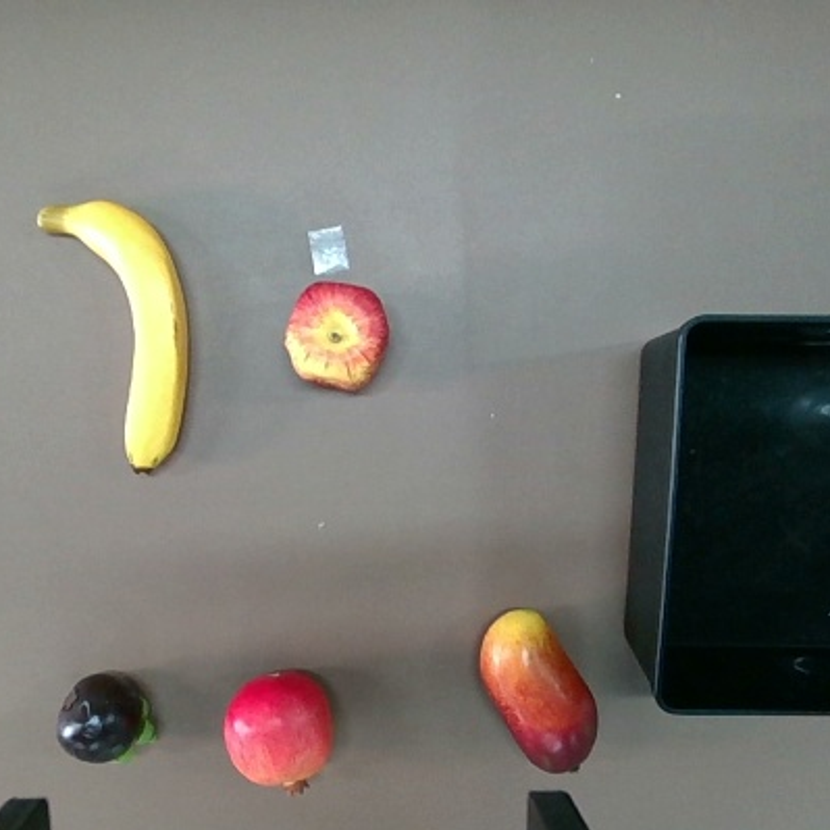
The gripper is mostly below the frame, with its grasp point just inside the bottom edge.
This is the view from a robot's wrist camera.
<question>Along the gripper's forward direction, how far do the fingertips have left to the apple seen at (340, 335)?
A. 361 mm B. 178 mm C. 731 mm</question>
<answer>A</answer>
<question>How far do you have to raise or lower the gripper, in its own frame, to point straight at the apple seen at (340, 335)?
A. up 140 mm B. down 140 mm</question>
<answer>A</answer>
